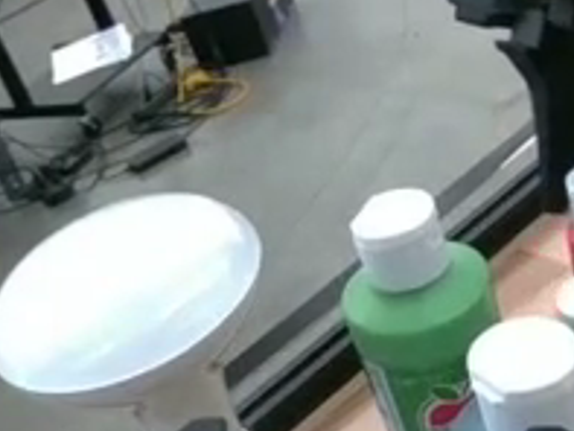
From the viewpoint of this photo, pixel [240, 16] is 328.7 cm away.
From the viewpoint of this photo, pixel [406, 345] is 29.1 cm away.
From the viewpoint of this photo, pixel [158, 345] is 28.2 cm away.
